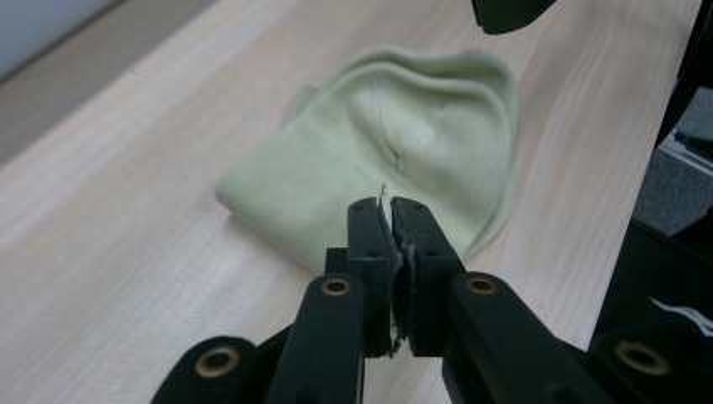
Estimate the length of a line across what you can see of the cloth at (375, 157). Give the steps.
True size ≈ 11.4 cm
Edges: (228, 174), (512, 142)
Size in pixels = √((512 - 228)² + (174 - 142)²) = 286 px
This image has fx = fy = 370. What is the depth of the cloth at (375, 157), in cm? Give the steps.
Distance from the camera = focal length × true size / size in pixels = 370 × 11.4 / 286 = 14.7 cm
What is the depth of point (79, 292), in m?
0.121
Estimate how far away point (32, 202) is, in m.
0.131
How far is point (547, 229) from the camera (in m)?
0.156
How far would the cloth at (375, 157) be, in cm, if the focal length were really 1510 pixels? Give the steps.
Distance from the camera = focal length × true size / size in pixels = 1510 × 11.4 / 286 = 60.2 cm
